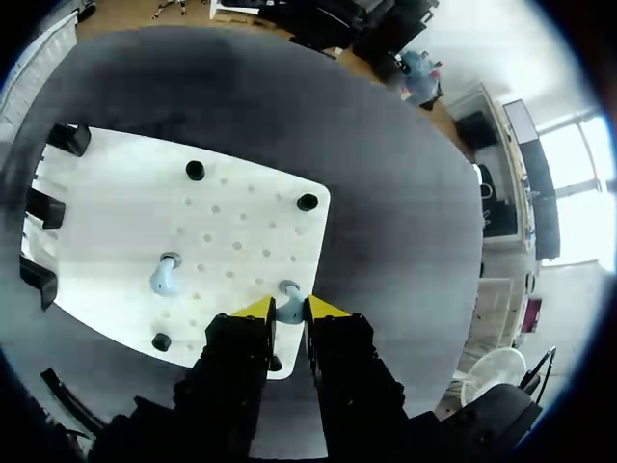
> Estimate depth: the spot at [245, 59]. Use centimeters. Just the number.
15.5
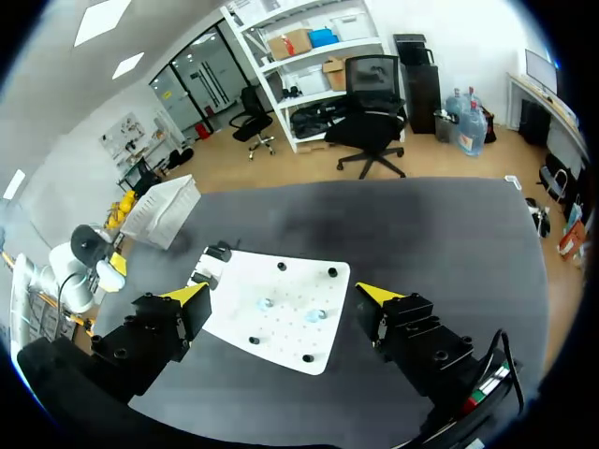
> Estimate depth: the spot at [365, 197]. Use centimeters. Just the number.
33.7
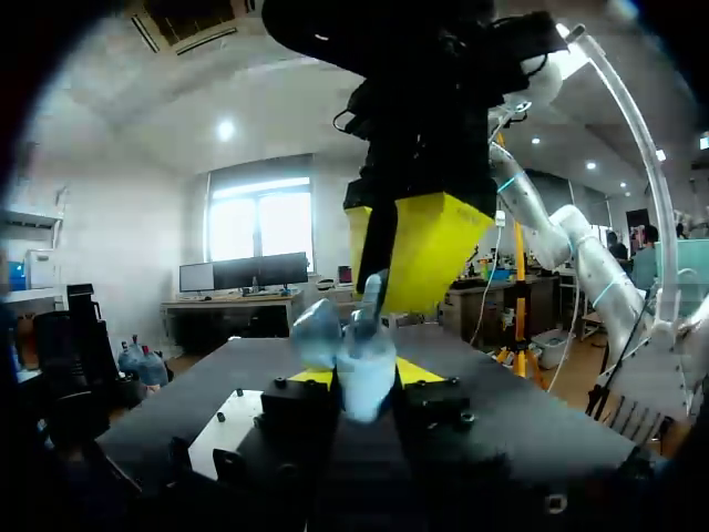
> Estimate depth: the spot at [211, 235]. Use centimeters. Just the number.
268.7
